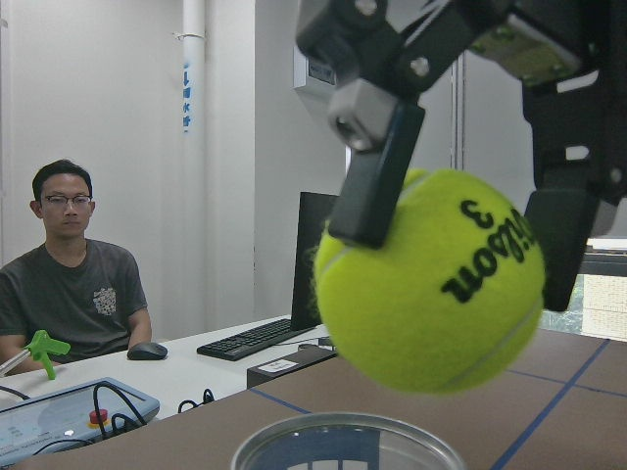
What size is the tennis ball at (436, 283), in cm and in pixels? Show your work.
True span ≈ 6.7 cm
Edge pixels: (340, 354), (525, 220)
Apparent span = √((525 − 340)² + (354 − 220)²) = 228 px
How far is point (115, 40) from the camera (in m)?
2.42
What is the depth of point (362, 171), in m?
0.12
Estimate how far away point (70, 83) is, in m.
2.27
